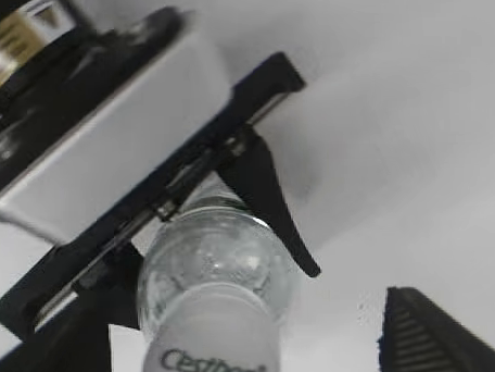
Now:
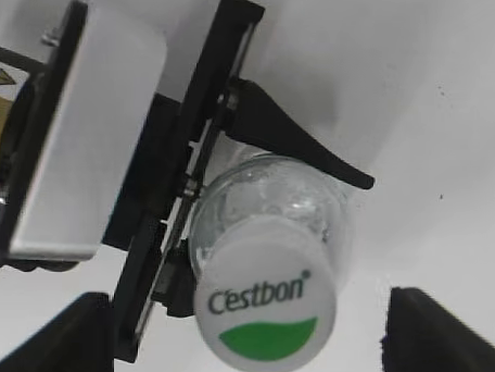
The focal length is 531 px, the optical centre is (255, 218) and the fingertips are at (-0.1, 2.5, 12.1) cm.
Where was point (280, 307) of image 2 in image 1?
out of view
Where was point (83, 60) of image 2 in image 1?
[156, 73]
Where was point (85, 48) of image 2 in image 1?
[165, 63]
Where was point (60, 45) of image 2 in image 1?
[144, 44]
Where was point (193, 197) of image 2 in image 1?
[164, 218]
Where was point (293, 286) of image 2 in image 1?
out of view
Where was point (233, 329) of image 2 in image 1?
out of view
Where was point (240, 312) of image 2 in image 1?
out of view
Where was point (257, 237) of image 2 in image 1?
[231, 317]
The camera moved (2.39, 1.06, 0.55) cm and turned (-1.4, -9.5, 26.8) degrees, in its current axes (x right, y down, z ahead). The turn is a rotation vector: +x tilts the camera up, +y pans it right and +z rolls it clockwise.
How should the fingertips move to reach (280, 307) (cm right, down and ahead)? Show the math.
In image 1: out of view, so can't triangulate
Estimated depth: about 11.2 cm
Right of the camera = (x - centre x) * depth / focal length = (280 - 255) * 11.2 / 531 = 0.5 cm
Down from the camera = (y - centre y) * depth / focal length = (307 - 218) * 11.2 / 531 = 1.9 cm
From the fingertips = (right, down, depth) - fingertips = (0.5, 1.9, 11.2) - (-0.1, 2.5, 12.1) = (0.6, -0.6, -0.9) cm
Between the fingers? yes
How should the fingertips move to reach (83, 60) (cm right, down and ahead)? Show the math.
In image 1: (156, 73)
Lens distortion: small
Corrected for the turn = (156, 73) rotated by (1.4, 9.5, -26.8) degrees = (186, 103)
Disparity in x = 186 - 83 = 103 px
Pixels from centre = 186 - 255 = -69 px
Depth = (focal length * move right - pixels from centre * move ahead) / disparity = (531 * 2.39 - (-69) * 0.55) / 103 = (1269.09 - (-37.95)) / 103 = 1307.04 / 103 = 12.7 cm
Right of the camera = (x - centre x) * depth / focal length = (83 - 255) * 12.7 / 531 = -4.1 cm
Down from the camera = (y - centre y) * depth / focal length = (60 - 218) * 12.7 / 531 = -3.8 cm
From the fingertips = (right, down, depth) - fingertips = (-4.1, -3.8, 12.7) - (-0.1, 2.5, 12.1) = (-4.0, -6.3, 0.6) cm
Between the fingers? no
